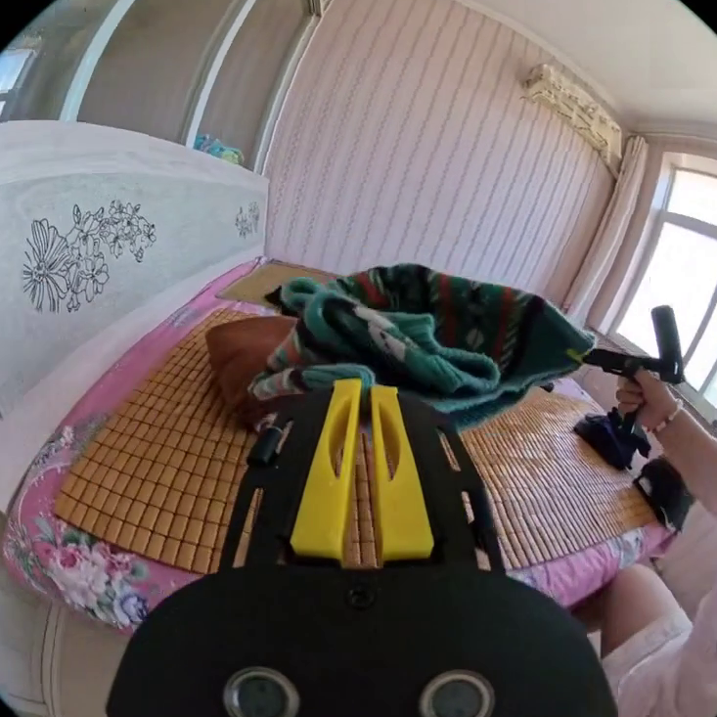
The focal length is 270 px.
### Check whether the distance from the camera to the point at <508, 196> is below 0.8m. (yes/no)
no

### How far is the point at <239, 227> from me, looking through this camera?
approximately 1.22m

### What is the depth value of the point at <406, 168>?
approximately 1.59m

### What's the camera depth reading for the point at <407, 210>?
approximately 1.75m

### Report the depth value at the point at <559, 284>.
approximately 2.07m

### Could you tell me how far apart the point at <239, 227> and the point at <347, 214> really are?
approximately 0.80m

